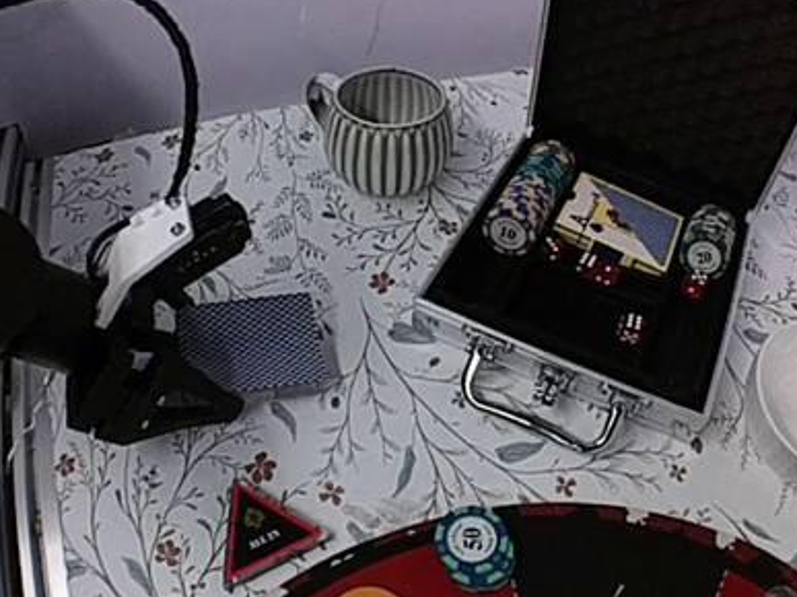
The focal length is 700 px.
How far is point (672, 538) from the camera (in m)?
0.392
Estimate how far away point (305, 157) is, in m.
0.581
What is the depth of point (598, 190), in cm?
54.4
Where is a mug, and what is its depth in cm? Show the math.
Position in the image: (412, 126)
Opposite edges: (326, 139), (451, 125)
Size in the image = sqrt((451 - 326)^2 + (139 - 125)^2) = 126 px
Actual size ≈ 9.5 cm
Distance = focal length * actual size / size in the image = 700 * 9.5 / 126 = 52.8 cm
